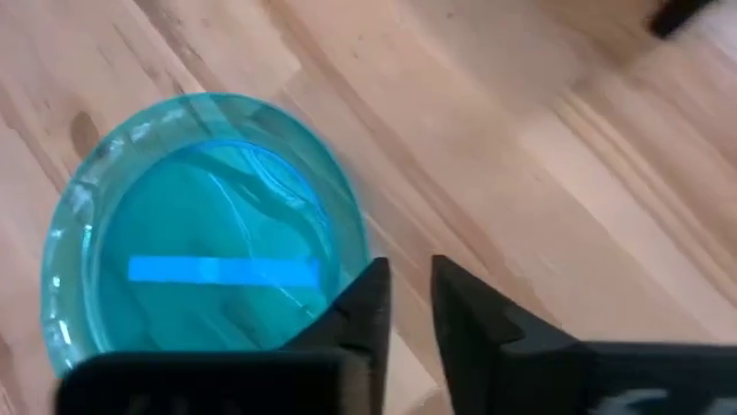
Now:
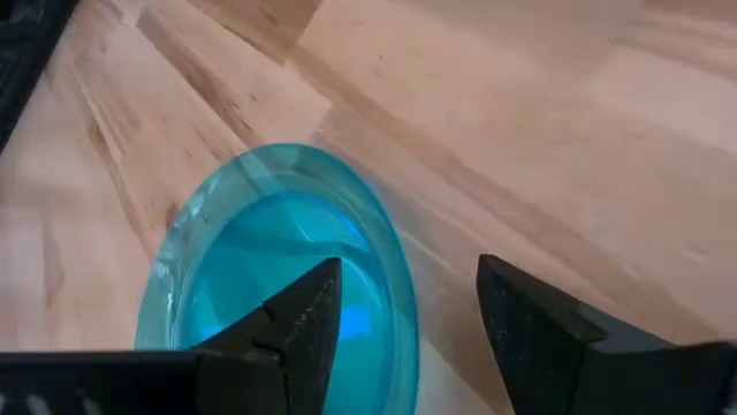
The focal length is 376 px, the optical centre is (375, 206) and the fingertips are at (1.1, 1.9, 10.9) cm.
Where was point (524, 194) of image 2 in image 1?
[457, 198]
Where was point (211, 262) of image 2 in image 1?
[144, 187]
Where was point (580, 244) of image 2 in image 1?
[487, 243]
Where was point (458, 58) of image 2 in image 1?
[431, 69]
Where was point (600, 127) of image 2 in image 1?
[520, 167]
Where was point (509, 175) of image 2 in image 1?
[450, 182]
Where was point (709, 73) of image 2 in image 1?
[592, 153]
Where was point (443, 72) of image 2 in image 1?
[416, 77]
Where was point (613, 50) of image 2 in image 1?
[543, 111]
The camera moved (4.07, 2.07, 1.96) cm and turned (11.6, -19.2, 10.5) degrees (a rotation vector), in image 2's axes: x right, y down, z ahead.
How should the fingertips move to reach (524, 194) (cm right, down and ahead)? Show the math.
Same point in image 1: (457, 198)
Lens distortion: small
Without the rotation = (457, 198) rotated by (-11.6, 19.2, -10.5) degrees = (611, 249)
Parallax in x = 611 - 524 = 87 px
Pixels from centre = 611 - 375 = 236 px
Depth = (focal length · move right - pixels from centre · move ahead) / parallax = (376 · 4.07 - 236 · 1.96) / 87 = (1530.32 - 462.56) / 87 = 1067.76 / 87 = 12.3 cm
Right of the camera = (x - centre x) · depth / focal length = (524 - 375) · 12.3 / 376 = 4.9 cm
Down from the camera = (y - centre y) · depth / focal length = (194 - 206) · 12.3 / 376 = -0.4 cm
Offset = (right, down, depth) - fingertips = (4.9, -0.4, 12.3) - (1.1, 1.9, 10.9) = (3.8, -2.3, 1.4) cm
Between the fingers? no
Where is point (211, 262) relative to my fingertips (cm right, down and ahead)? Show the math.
Same point in image 1: (144, 187)
Lens distortion: small
Without the rotation = (144, 187) rotated by (-11.6, 19.2, -10.5) degrees = (297, 289)
Parallax in x = 297 - 211 = 86 px
Pixels from centre = 297 - 375 = -78 px
Depth = (focal length · move right - pixels from centre · move ahead) / parallax = (376 · 4.07 - (-78) · 1.96) / 86 = (1530.32 - (-152.88)) / 86 = 1683.2 / 86 = 19.6 cm
Right of the camera = (x - centre x) · depth / focal length = (211 - 375) · 19.6 / 376 = -8.5 cm
Down from the camera = (y - centre y) · depth / focal length = (262 - 206) · 19.6 / 376 = 2.9 cm
Offset = (right, down, depth) - fingertips = (-8.5, 2.9, 19.6) - (1.1, 1.9, 10.9) = (-9.6, 1.0, 8.7) cm
Between the fingers? no
